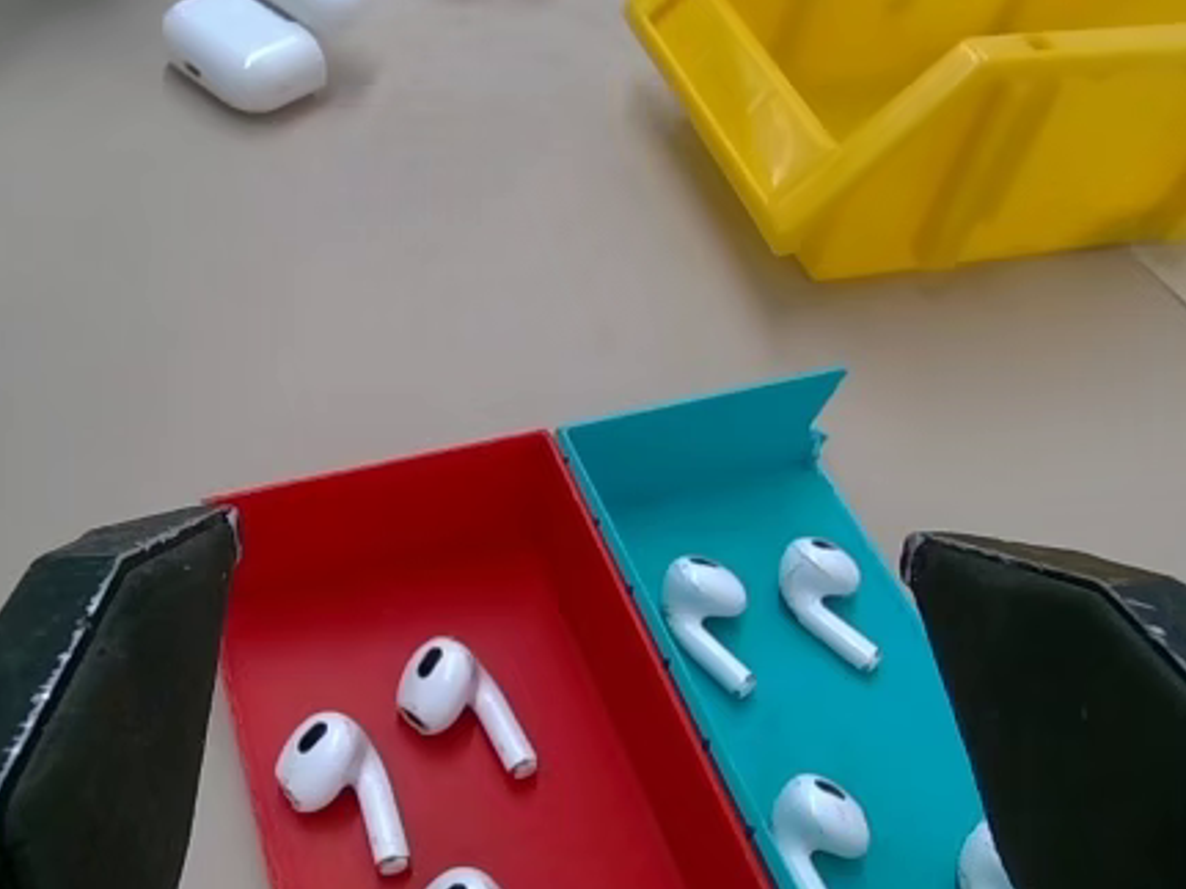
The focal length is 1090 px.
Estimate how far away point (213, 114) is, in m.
0.34
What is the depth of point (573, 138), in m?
0.35
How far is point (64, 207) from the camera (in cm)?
30.3
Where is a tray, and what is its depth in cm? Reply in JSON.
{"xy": [620, 854], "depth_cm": 20.0}
